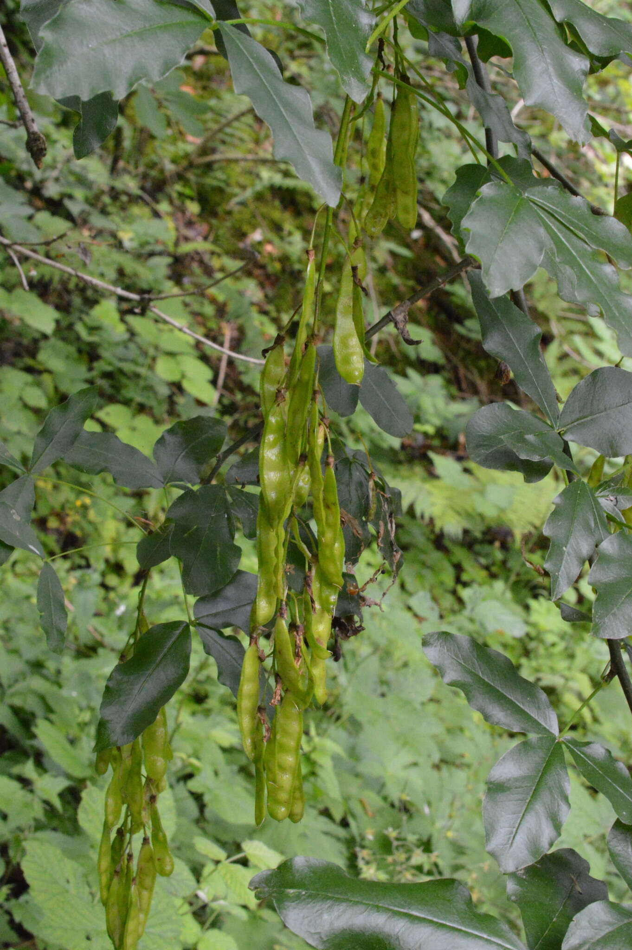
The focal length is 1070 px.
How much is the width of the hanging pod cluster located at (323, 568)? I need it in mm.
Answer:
~31 millimeters
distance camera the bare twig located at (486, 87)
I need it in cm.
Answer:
~48.1 centimeters
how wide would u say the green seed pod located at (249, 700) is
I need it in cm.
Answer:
~0.8 centimeters
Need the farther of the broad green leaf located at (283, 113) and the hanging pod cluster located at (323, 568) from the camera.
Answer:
the hanging pod cluster
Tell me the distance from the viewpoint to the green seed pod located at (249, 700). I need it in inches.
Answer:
~16.0 inches
